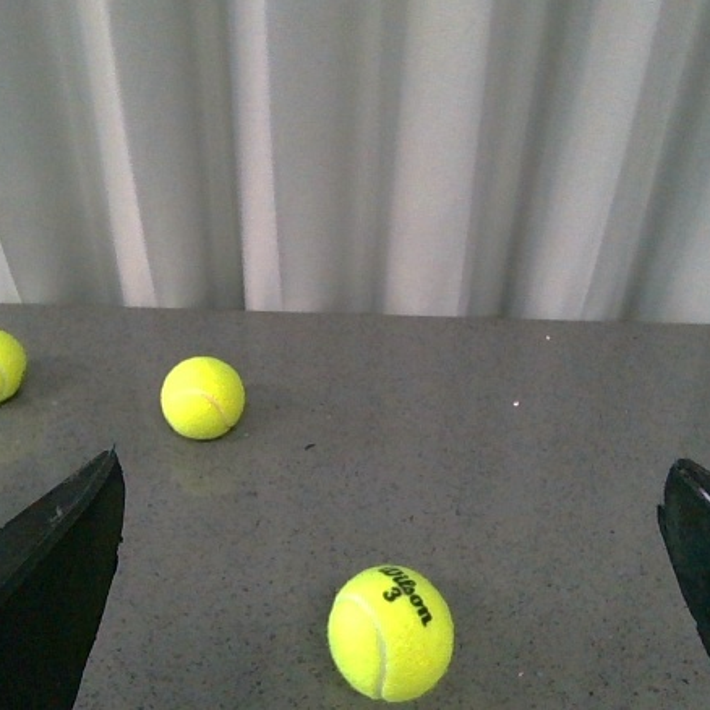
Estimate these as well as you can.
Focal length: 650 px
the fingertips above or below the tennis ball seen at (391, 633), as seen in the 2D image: above
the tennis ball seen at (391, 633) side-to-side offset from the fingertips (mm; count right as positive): 22
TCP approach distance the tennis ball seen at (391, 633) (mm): 124
